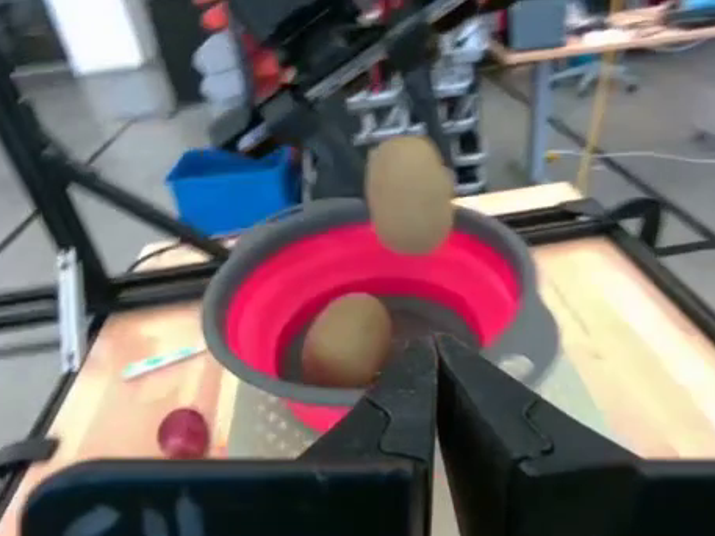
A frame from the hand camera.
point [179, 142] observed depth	3.9m.
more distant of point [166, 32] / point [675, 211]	Point [166, 32].
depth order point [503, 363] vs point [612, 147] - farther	Point [612, 147].
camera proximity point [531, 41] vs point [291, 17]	Point [291, 17].
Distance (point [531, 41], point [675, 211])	1.1m.
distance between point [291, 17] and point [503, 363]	0.2m.
